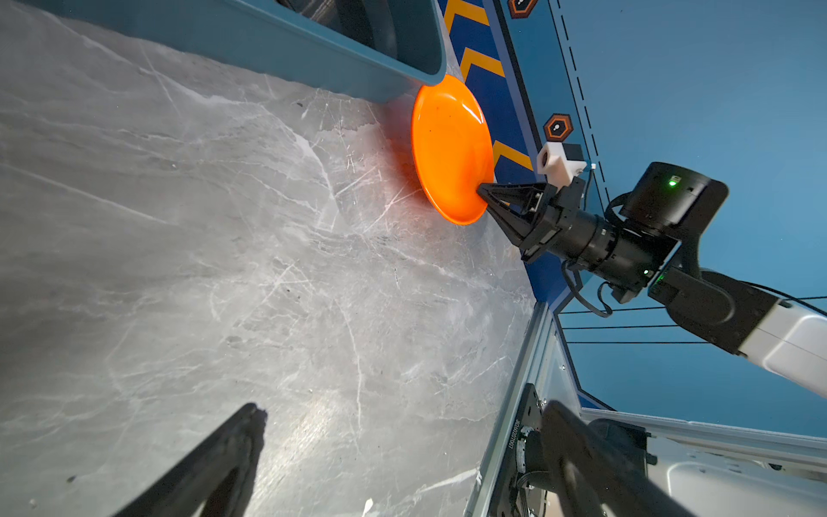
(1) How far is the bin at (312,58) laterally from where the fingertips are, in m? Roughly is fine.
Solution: left by 0.06 m
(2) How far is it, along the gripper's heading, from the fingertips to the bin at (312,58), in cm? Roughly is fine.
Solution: approximately 16 cm
